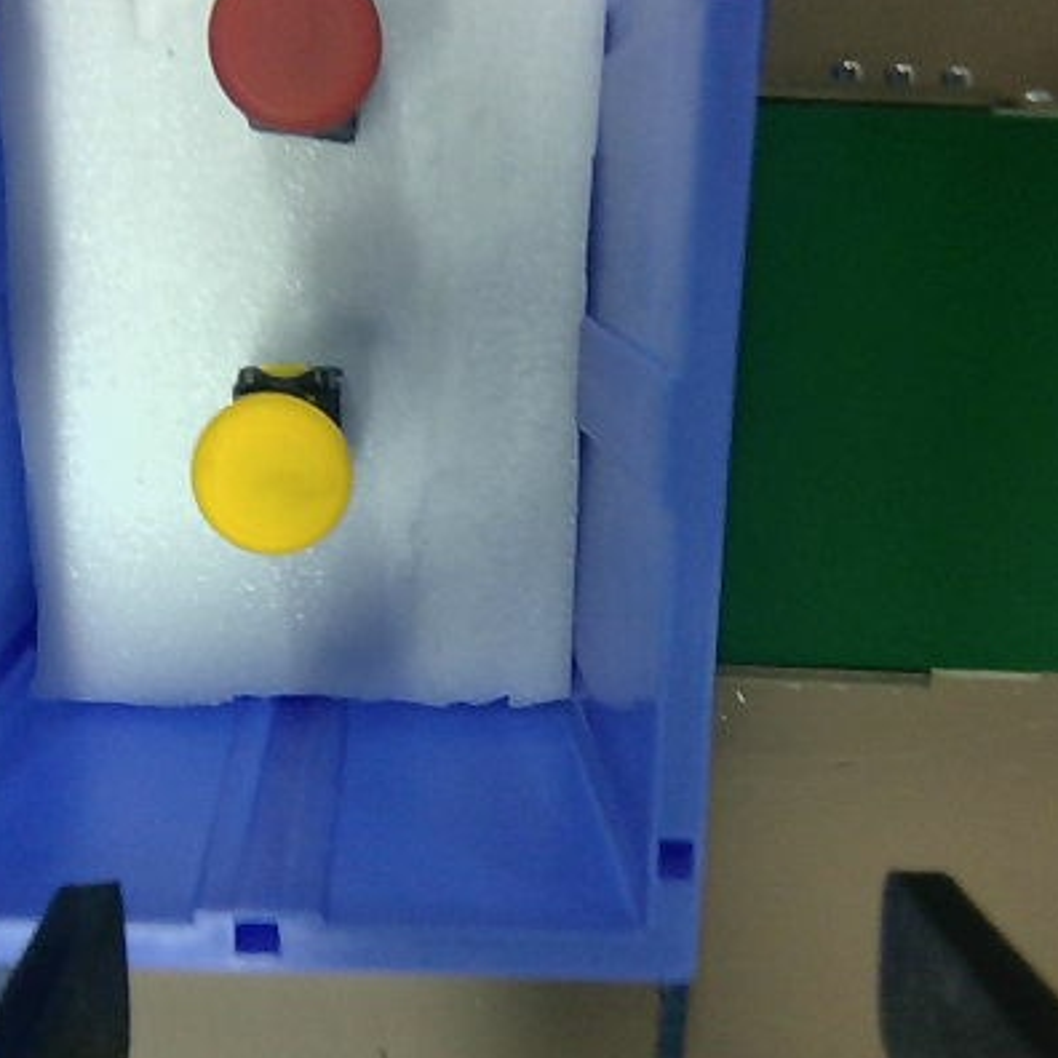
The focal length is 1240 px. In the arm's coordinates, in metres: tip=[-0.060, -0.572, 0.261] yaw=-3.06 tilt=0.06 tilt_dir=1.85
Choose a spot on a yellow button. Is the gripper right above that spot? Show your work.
Yellow button: pixel (273, 471)
Going straight down, the gripper lands at: (435, 534)
Error right in the image ≈ -0.040 m
Error up in the image ≈ 0.033 m
Image right, in the arm's axes = (cos(yaw), sin(yaw)) = (cos(-3.06), sin(-3.06)) = (-0.997, -0.082)
Image up, in the arm's axes = (-sin(yaw), cos(yaw)) = (0.082, -0.997)
Move = error right × image right + error up × image up = -0.040 × (-0.997, -0.082) + 0.033 × (0.082, -0.997) = (0.043, -0.030) m
Target = tip + move = (-0.060, -0.572) + (0.043, -0.030) = (-0.017, -0.602) m
Distance to move = √(0.043² + (-0.030)²) = 0.052 m
Lined up (within 0.02 m)? 0.052 ≥ 0.02, so no
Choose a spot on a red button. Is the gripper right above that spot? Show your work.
Red button: pixel (297, 44)
Going straight down, the gripper lands at: (435, 534)
Error right in the image ≈ -0.032 m
Error up in the image ≈ 0.130 m
Image right, in the arm's axes = (cos(yaw), sin(yaw)) = (cos(-3.06), sin(-3.06)) = (-0.997, -0.082)
Image up, in the arm's axes = (-sin(yaw), cos(yaw)) = (0.082, -0.997)
Move = error right × image right + error up × image up = -0.032 × (-0.997, -0.082) + 0.130 × (0.082, -0.997) = (0.043, -0.127) m
Target = tip + move = (-0.060, -0.572) + (0.043, -0.127) = (-0.017, -0.699) m
Distance to move = √(0.043² + (-0.127)²) = 0.134 m
Lined up (within 0.02 m)? 0.134 ≥ 0.02, so no
